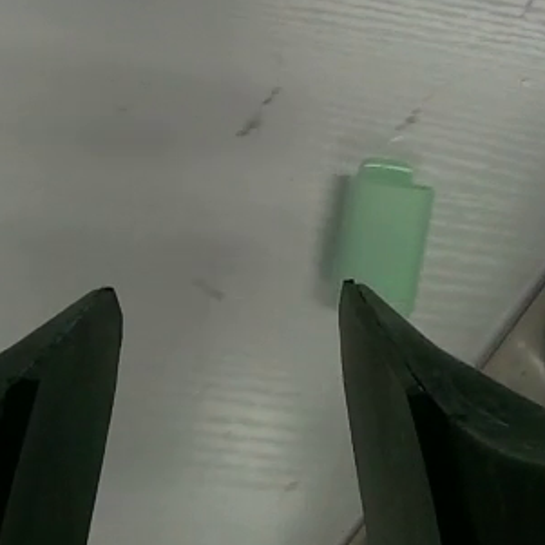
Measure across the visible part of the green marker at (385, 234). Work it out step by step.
Actual size ≈ 2.4 cm
Opposite edges: (342, 227), (424, 242)
Apparent size = sqrt((424 - 342)^2 + (242 - 227)^2) = 83 px
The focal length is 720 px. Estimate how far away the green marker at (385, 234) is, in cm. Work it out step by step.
Depth = focal length * actual size / apparent size = 720 * 2.4 / 83 = 20.8 cm
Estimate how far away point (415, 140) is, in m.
0.21
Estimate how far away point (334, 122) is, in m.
0.21
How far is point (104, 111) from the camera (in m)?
0.21
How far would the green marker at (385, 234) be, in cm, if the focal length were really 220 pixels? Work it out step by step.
Depth = focal length * actual size / apparent size = 220 * 2.4 / 83 = 6.4 cm
